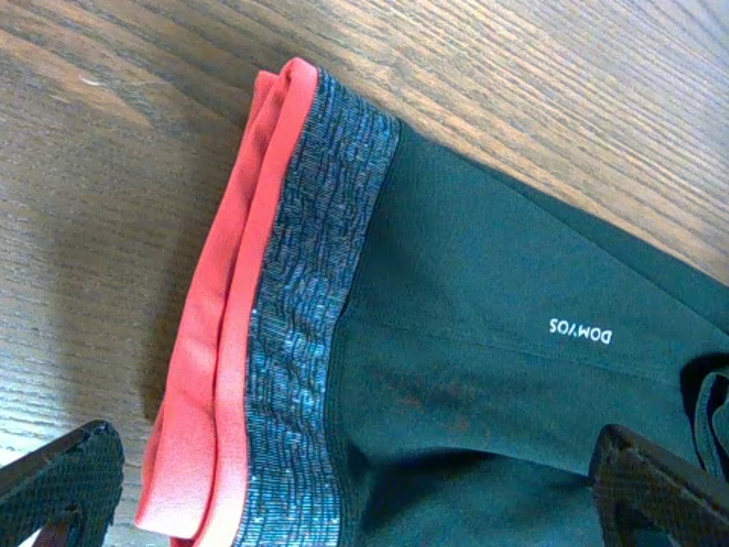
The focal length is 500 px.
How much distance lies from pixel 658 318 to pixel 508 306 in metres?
0.105

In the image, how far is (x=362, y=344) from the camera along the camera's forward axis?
0.682ft

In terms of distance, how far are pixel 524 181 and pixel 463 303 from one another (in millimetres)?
80

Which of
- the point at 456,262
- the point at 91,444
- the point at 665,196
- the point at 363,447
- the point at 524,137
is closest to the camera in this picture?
the point at 91,444

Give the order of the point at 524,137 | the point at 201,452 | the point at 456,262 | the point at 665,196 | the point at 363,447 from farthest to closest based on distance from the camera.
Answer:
the point at 665,196, the point at 524,137, the point at 456,262, the point at 363,447, the point at 201,452

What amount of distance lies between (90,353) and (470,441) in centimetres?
15.8

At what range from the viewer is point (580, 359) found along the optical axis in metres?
0.259

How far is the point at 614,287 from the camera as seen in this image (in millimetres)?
268

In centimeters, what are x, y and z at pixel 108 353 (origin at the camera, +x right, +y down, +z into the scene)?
(-9.0, 2.8, 17.1)

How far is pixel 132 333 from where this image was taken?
175mm

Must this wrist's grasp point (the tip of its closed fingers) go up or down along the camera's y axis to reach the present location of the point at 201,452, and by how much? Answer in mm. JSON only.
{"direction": "down", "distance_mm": 21}

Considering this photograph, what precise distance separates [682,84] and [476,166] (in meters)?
0.191

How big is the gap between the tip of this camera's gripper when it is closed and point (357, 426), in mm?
108

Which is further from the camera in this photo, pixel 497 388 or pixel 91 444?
pixel 497 388

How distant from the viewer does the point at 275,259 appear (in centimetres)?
17.7

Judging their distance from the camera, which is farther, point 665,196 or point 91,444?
point 665,196

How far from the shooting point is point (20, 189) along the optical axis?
0.540 feet

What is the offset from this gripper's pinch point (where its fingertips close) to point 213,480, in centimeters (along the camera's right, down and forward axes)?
(-4.3, 3.0, 5.6)

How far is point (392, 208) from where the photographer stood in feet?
0.702

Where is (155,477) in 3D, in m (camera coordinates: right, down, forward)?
(-0.063, 0.061, 0.145)

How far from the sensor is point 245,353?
163mm

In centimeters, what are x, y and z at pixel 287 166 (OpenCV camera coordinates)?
(-2.8, -3.9, 17.9)

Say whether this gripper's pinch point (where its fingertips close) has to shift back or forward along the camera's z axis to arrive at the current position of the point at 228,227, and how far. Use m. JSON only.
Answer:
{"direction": "forward", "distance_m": 0.075}

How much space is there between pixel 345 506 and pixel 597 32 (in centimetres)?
30.0

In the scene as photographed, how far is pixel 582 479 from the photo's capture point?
247mm

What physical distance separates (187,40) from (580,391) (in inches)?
9.71

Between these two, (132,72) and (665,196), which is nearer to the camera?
(132,72)
